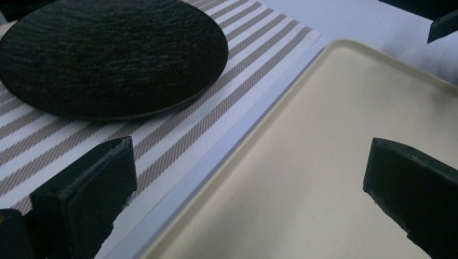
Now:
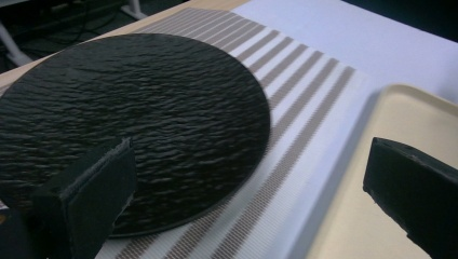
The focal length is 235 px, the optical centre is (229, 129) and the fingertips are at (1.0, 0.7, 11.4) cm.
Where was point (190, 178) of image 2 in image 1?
[159, 93]
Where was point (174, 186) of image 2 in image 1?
[146, 97]
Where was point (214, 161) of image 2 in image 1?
[178, 83]
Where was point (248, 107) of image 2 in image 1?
[211, 49]
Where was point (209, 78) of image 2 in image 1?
[181, 28]
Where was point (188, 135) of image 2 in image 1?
[160, 67]
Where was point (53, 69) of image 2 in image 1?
[49, 15]
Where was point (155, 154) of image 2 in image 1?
[133, 79]
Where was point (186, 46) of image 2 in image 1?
[164, 3]
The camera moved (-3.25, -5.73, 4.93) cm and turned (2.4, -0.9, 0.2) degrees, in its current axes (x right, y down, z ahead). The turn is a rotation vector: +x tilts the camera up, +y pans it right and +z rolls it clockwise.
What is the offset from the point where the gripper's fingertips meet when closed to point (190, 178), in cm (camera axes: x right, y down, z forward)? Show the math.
In image 1: (159, 93)
Lens distortion: small
Corrected for the turn = (159, 93) rotated by (-2.4, 0.9, -0.2) degrees = (163, 103)
Shift in y = 103 - 178 = -75 px
Pixels from centre = 103 - 129 = -26 px
Depth = (focal length × move down - pixels from centre × move ahead) / shift = (235 × (-5.73) - (-26) × 4.93) / (-75) = (-1346.55 - (-128.18)) / (-75) = -1218.37 / (-75) = 16.2 cm
Right of the camera = (x - centre x) × depth / focal length = (190 - 229) × 16.2 / 235 = -2.7 cm
Down from the camera = (y - centre y) × depth / focal length = (178 - 129) × 16.2 / 235 = 3.4 cm
Offset = (right, down, depth) - fingertips = (-2.7, 3.4, 16.2) - (1.0, 0.7, 11.4) = (-3.7, 2.7, 4.8) cm
Between the fingers? no
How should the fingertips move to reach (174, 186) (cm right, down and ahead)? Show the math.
In image 1: (146, 97)
Lens distortion: small
Corrected for the turn = (146, 97) rotated by (-2.4, 0.9, -0.2) degrees = (150, 107)
Shift in y = 107 - 186 = -79 px
Pixels from centre = 107 - 129 = -22 px
Depth = (focal length × move down - pixels from centre × move ahead) / shift = (235 × (-5.73) - (-22) × 4.93) / (-79) = (-1346.55 - (-108.46)) / (-79) = -1238.09 / (-79) = 15.7 cm
Right of the camera = (x - centre x) × depth / focal length = (174 - 229) × 15.7 / 235 = -3.7 cm
Down from the camera = (y - centre y) × depth / focal length = (186 - 129) × 15.7 / 235 = 3.8 cm
Offset = (right, down, depth) - fingertips = (-3.7, 3.8, 15.7) - (1.0, 0.7, 11.4) = (-4.7, 3.1, 4.3) cm
Between the fingers? no
